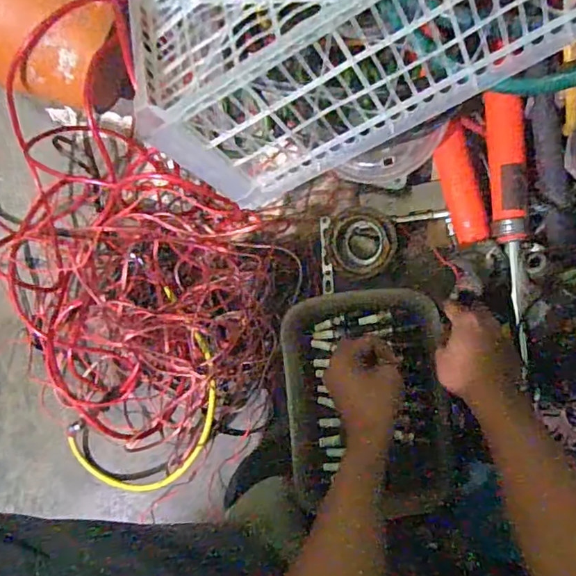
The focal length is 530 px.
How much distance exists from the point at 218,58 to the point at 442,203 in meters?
0.292

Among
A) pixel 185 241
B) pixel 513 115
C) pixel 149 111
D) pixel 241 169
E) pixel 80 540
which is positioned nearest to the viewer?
pixel 80 540

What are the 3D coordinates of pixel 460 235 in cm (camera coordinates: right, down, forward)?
(19.3, -5.7, 58.3)

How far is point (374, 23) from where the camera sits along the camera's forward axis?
391 mm

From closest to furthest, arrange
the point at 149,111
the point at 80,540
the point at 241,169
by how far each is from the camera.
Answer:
the point at 80,540 → the point at 149,111 → the point at 241,169

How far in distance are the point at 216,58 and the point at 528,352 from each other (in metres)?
0.419

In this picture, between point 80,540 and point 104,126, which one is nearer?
point 80,540

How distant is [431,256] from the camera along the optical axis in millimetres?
598

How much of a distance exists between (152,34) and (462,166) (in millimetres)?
334

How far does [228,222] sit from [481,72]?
13.16 inches

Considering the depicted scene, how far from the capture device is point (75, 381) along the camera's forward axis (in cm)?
64.8

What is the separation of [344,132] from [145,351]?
33.4 cm

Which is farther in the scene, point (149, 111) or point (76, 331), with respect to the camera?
point (76, 331)

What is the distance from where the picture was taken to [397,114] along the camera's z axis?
47.0 cm

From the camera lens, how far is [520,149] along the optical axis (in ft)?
1.804

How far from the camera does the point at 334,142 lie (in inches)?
19.28

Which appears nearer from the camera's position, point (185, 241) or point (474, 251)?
point (474, 251)

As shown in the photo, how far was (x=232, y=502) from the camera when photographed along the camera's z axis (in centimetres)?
62.7

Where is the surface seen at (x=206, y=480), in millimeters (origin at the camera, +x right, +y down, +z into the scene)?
(-101, 240, 641)

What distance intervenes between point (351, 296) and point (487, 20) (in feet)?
1.008

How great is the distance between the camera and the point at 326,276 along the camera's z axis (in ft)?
2.096

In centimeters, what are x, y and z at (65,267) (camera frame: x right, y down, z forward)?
(-27.0, -2.3, 66.4)

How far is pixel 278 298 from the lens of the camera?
0.623 metres
